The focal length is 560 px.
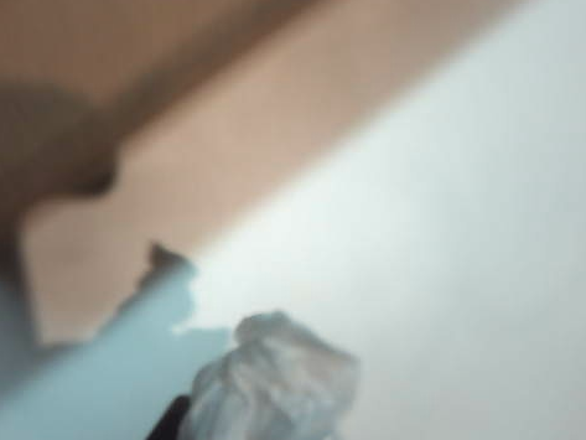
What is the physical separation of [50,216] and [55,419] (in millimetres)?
50

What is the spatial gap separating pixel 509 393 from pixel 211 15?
13.4 centimetres

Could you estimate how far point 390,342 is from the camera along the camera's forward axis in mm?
158

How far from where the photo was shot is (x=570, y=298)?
0.171 m

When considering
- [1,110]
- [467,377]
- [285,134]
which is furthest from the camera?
[467,377]

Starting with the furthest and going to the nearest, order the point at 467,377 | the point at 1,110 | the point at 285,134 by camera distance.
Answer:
1. the point at 467,377
2. the point at 285,134
3. the point at 1,110

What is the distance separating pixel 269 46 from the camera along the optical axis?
0.452 feet

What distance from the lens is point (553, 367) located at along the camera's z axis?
173 millimetres

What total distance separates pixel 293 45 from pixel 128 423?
0.339 feet

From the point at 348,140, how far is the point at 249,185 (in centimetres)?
2.9

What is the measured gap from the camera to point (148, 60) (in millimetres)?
128

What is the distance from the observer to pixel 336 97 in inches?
5.68

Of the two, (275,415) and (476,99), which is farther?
(476,99)

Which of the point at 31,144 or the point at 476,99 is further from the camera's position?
the point at 476,99

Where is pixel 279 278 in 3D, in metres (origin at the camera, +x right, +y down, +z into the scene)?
(-0.004, 0.015, 0.147)

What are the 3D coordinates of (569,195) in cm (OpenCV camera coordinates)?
(7.9, -0.7, 16.7)

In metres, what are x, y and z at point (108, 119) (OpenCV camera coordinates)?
(-0.043, -0.023, 0.128)

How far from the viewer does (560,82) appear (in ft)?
0.528

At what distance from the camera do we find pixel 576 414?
6.96 inches

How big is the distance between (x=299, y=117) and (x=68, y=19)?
59 millimetres

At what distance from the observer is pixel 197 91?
13.5 centimetres

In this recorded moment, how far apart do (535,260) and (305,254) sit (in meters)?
0.069

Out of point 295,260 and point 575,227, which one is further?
point 575,227
